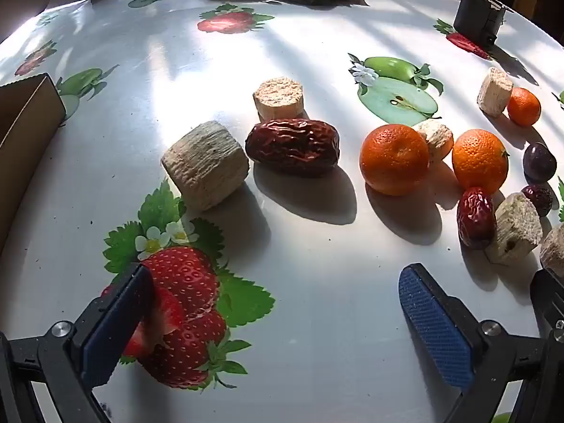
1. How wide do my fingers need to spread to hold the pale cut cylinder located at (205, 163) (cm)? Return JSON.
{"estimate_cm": 3.0}
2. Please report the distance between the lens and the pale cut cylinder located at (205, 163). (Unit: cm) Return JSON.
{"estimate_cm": 11.3}
